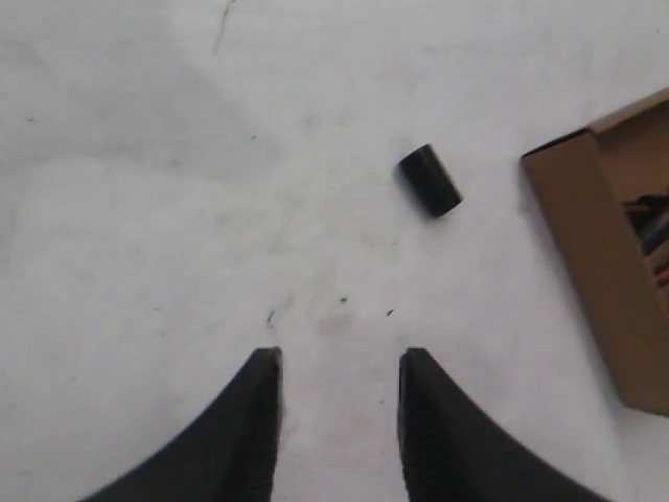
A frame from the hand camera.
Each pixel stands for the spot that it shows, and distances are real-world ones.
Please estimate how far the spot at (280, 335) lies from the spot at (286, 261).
32 mm
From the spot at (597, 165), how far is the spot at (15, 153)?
242 mm
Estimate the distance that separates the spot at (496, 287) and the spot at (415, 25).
138 mm
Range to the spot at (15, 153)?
202 mm
